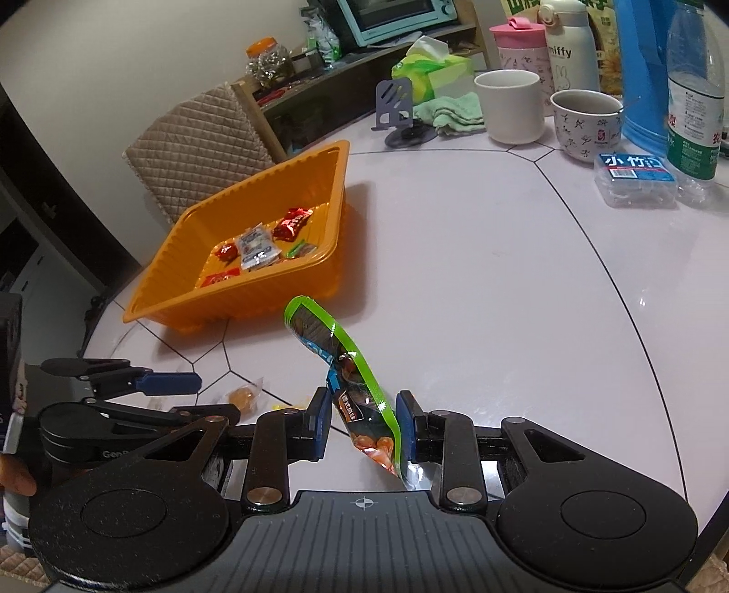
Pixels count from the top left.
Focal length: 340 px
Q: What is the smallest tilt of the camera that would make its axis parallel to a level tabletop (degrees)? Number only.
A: 45
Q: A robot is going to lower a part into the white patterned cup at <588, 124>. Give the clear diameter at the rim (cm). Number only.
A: 8.1
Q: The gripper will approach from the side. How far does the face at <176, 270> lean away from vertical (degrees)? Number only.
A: 15
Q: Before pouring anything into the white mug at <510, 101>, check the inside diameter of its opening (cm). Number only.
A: 7.5
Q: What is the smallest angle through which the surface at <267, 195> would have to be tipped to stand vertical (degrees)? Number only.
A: 14
